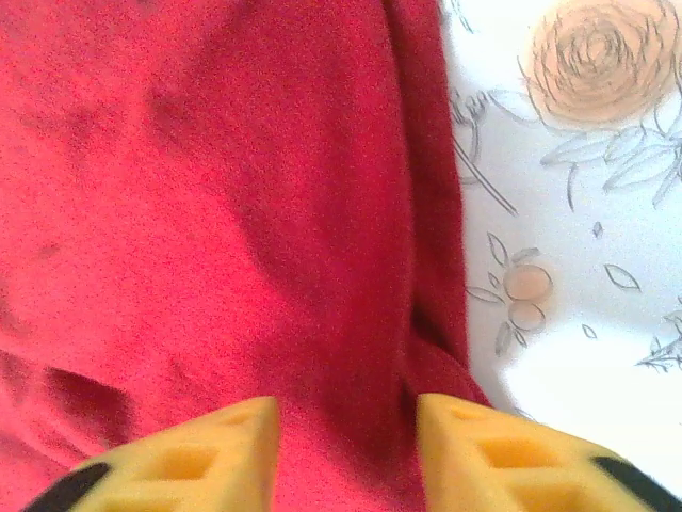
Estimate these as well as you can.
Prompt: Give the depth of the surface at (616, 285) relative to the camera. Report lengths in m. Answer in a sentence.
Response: From the lens, the surface at (616, 285) is about 0.114 metres away.

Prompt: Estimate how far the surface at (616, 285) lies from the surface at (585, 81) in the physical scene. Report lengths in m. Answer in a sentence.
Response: The real-world distance between the surface at (585, 81) and the surface at (616, 285) is approximately 0.056 metres.

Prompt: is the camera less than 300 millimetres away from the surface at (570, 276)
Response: Yes.

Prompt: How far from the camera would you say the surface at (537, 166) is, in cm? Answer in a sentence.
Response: The camera is separated from the surface at (537, 166) by 11.7 centimetres.

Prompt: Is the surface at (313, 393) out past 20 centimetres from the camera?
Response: No.

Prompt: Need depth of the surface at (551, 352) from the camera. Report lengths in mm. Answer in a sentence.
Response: The surface at (551, 352) lies at roughly 122 millimetres from the camera.

